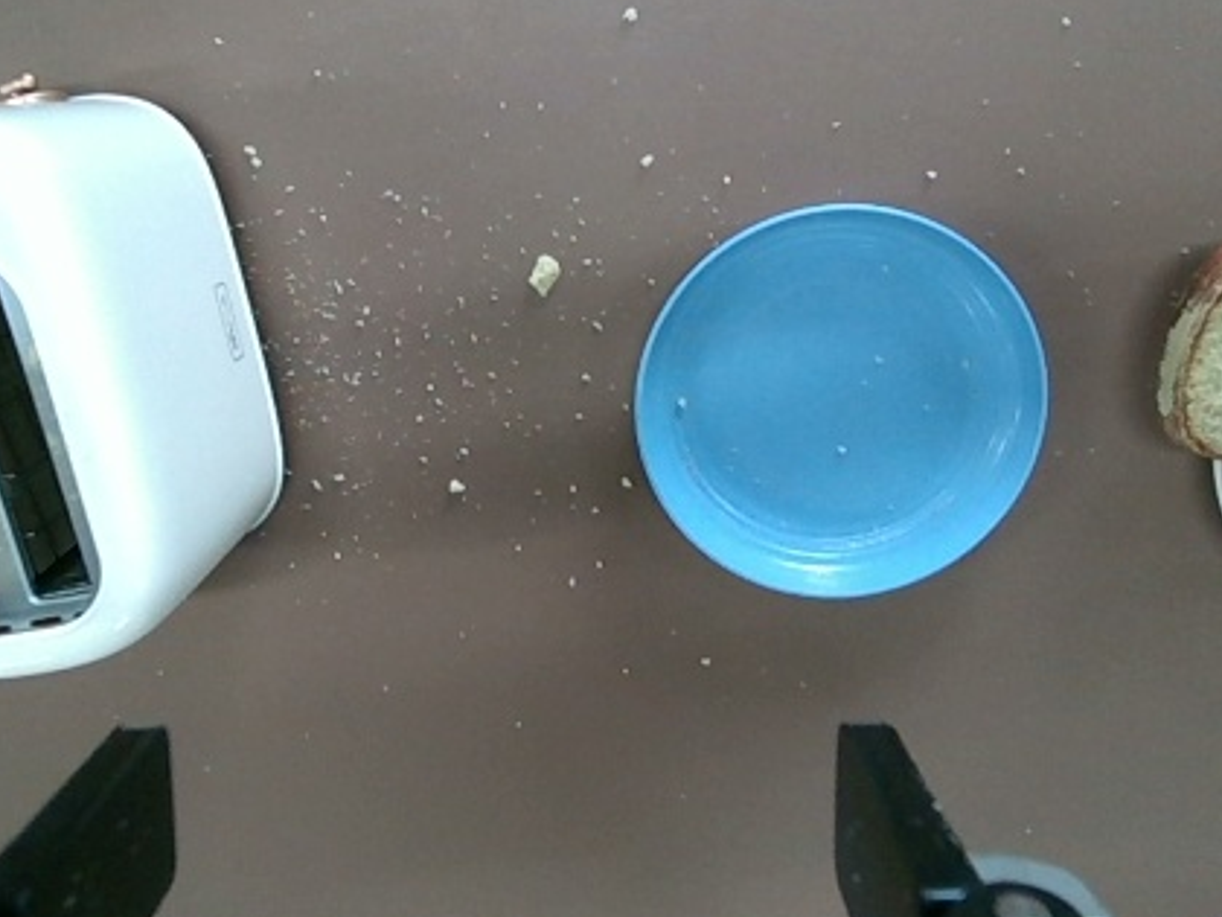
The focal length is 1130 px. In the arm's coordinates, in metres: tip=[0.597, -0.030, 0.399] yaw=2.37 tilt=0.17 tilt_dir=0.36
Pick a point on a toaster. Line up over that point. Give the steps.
Toaster: at (42, 243)
Going straight down, the gripper lands at: (616, 251)
Error right in the image ≈ -0.203 m
Error up in the image ≈ 0.034 m
Image right, in the arm's axes = (cos(yaw), sin(yaw)) = (cos(2.37), sin(2.37)) = (-0.717, 0.697)
Image up, in the arm's axes = (-sin(yaw), cos(yaw)) = (-0.697, -0.717)
Move = error right · image right + error up · image up = -0.203 · (-0.717, 0.697) + 0.034 · (-0.697, -0.717) = (0.122, -0.166) m
Goal = tip + move = (0.597, -0.030) + (0.122, -0.166) = (0.719, -0.196) m
Distance to move = √(0.122² + (-0.166)²) = 0.206 m
Lined up to begin with (within 0.02 m)? 0.206 ≥ 0.02, so no
